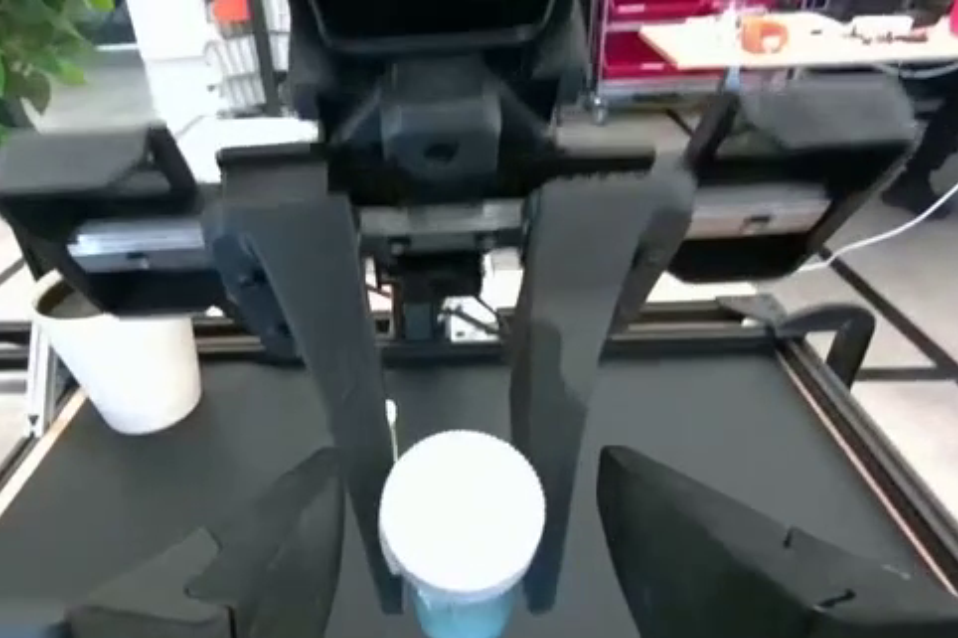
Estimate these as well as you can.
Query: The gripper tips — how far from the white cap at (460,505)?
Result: 0.006 meters
